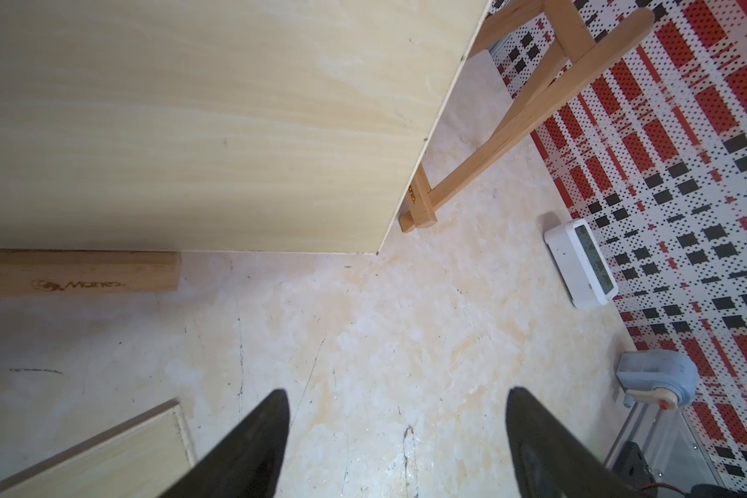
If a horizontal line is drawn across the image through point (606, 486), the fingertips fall above it.
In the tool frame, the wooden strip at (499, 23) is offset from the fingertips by 10.3 centimeters to the right, 14.9 centimeters up and 28.6 centimeters forward.
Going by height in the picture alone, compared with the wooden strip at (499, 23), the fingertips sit lower.
